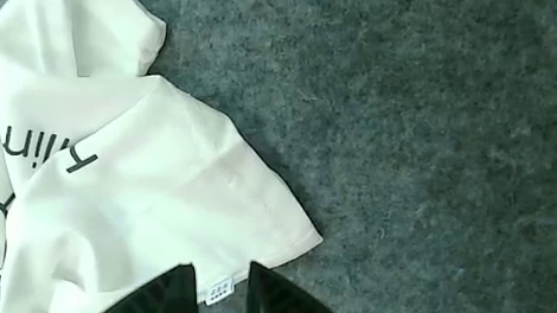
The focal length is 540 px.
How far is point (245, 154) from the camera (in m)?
0.206
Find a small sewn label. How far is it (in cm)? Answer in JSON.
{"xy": [222, 291], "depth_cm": 21.8}
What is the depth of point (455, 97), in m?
0.215
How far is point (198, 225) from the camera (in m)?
0.214
